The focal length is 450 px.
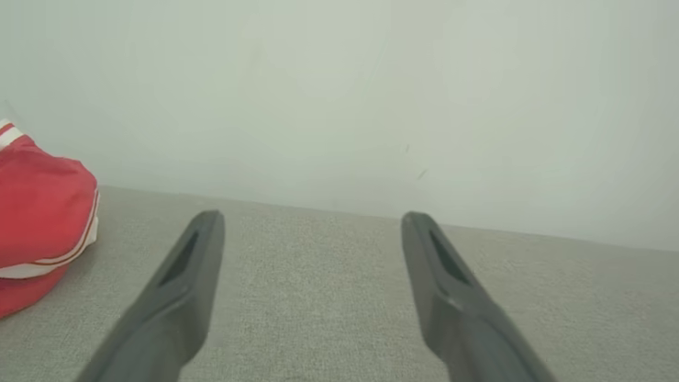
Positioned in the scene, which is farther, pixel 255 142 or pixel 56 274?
pixel 255 142

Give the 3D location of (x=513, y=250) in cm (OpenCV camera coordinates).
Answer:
(18.1, 6.2, 49.1)

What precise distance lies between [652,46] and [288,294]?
0.642 m

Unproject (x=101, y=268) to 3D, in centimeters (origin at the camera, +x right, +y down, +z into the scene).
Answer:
(-18.4, 6.0, 33.0)

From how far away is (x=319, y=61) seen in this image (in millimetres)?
595

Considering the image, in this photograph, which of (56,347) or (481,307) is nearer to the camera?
(481,307)

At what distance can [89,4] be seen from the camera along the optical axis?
0.524 meters

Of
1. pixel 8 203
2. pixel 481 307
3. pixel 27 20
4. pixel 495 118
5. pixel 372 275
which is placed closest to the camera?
pixel 481 307

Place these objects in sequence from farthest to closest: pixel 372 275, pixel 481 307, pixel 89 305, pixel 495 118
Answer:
pixel 495 118 → pixel 372 275 → pixel 89 305 → pixel 481 307

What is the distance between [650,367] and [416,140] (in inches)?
15.51

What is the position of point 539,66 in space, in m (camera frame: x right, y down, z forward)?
(0.277, -0.173, 0.645)

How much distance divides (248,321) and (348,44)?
0.409 meters

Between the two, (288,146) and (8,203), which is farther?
(288,146)

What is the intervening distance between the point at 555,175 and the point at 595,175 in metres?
0.066

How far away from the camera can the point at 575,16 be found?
62.5 cm

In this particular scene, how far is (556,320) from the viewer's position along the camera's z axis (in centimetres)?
37.8

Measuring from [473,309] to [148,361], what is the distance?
0.053 metres

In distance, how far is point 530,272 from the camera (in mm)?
448

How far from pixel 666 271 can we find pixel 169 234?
52.4 centimetres

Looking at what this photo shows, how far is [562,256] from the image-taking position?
49.9 centimetres

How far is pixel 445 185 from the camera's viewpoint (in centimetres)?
70.3

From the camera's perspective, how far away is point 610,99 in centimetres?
68.5

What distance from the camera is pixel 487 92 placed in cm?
64.9
